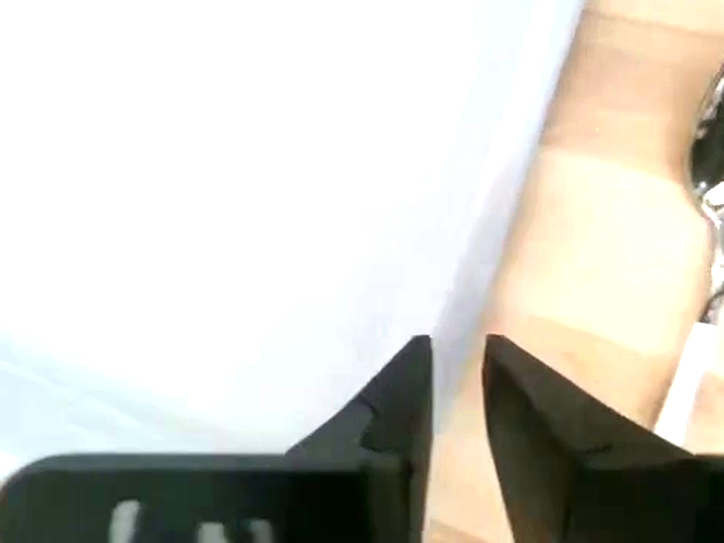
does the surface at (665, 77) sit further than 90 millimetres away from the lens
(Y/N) Y
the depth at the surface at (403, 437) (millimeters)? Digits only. 62
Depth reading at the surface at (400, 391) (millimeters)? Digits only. 76
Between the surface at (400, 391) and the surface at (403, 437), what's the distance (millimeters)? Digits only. 14
